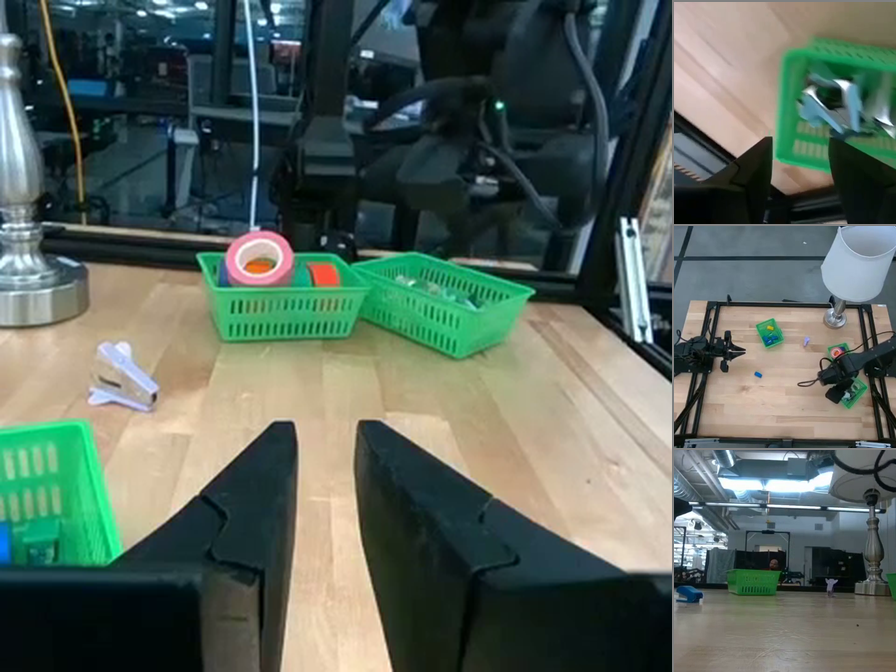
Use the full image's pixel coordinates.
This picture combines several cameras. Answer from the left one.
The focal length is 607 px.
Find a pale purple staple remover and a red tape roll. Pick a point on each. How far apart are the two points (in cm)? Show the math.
Pale purple staple remover: at (122, 379), depth ~ 45.5 cm
Red tape roll: at (260, 260), depth ~ 57.1 cm
Gap across the image ~ 14.7 cm
Depth gap = 57.1 - 45.5 = 11.6 cm
Total distance = sqrt(gap across the image**2 + depth gap**2) = sqrt(14.7**2 + 11.6**2) = 18.7 cm
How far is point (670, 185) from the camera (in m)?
3.393
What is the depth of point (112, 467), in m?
0.389
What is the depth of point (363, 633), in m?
0.286
